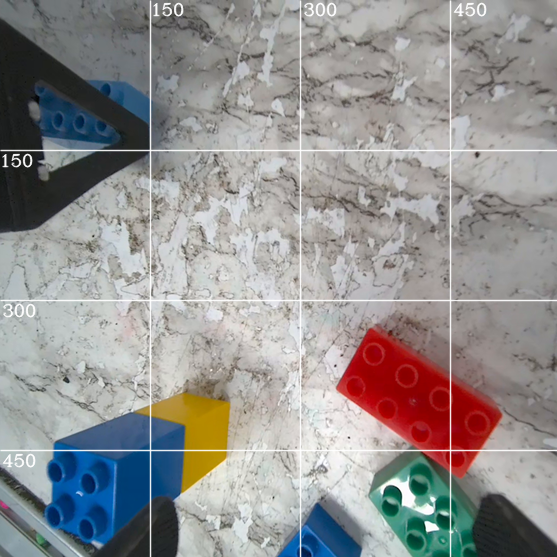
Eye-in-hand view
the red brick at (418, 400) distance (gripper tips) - 75 mm
